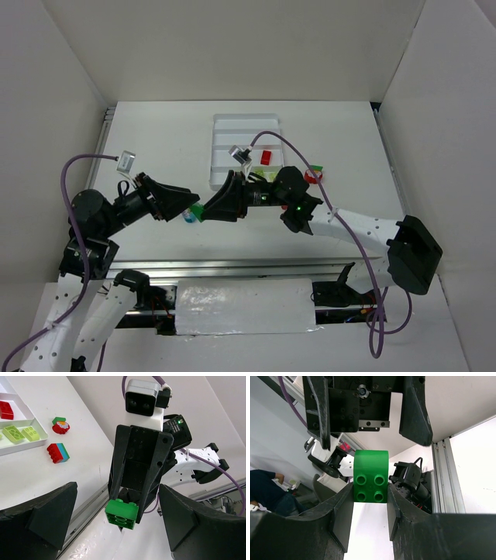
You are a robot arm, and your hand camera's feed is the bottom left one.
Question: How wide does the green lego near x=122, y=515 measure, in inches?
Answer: Approximately 1.3 inches.

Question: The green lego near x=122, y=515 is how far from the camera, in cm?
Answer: Approximately 15.5 centimetres.

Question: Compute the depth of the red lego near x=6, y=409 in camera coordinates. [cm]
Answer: Approximately 44.9 centimetres.

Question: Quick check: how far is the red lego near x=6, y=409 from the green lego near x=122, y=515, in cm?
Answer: Approximately 51.1 centimetres.

